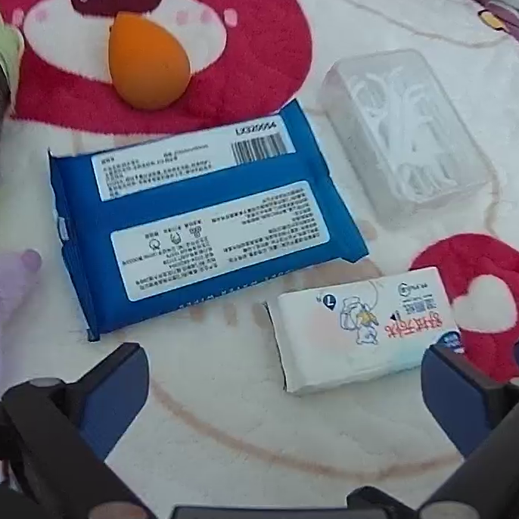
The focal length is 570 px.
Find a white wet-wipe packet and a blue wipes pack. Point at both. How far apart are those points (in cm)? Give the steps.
White wet-wipe packet: pixel (365, 330), depth ≈ 23.1 cm
Blue wipes pack: pixel (180, 221), depth ≈ 23.4 cm
Difference in the image plane ≈ 8.9 cm
Depth difference = 23.4 − 23.1 = 0.3 cm
Total distance = √(difference in the image plane² + depth difference²) = √(8.9² + 0.3²) = 8.9 cm
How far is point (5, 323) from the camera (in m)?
0.210
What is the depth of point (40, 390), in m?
0.093
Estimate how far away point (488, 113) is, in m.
0.332
